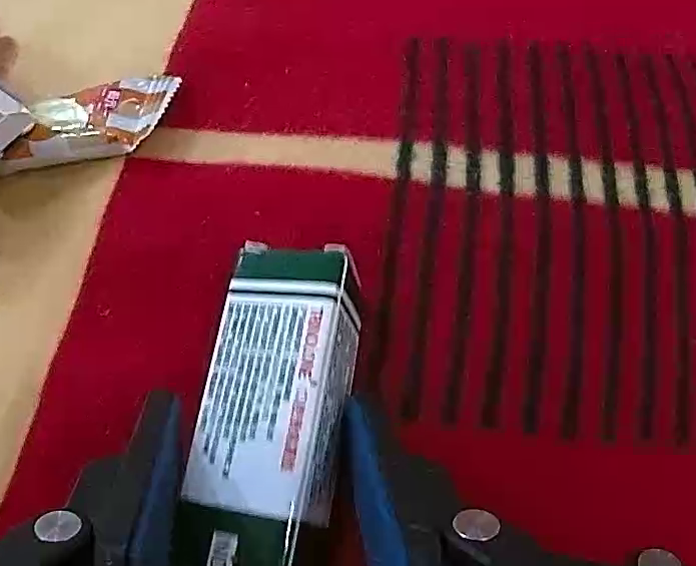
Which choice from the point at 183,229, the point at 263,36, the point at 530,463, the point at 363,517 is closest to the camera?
the point at 363,517

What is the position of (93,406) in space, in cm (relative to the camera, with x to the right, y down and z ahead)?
(-6.0, 3.0, 13.6)

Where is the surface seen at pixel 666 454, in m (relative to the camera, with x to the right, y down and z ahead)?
(0.067, 0.036, 0.113)

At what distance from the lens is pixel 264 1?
195mm

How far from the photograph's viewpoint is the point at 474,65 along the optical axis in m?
0.167

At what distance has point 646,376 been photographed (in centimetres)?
12.2

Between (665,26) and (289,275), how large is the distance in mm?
144

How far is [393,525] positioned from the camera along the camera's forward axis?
82mm

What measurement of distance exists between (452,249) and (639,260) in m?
0.045

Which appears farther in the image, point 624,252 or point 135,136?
point 135,136

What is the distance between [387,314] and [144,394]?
5.8cm

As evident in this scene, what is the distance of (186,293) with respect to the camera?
14.7 centimetres

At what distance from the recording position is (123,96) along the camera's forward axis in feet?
0.546

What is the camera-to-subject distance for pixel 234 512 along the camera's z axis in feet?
0.326

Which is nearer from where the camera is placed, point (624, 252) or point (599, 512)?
point (599, 512)

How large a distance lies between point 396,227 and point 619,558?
3.55 inches

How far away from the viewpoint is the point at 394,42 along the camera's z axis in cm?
17.6

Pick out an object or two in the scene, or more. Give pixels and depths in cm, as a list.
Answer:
- green carton (274,424): 10.6 cm
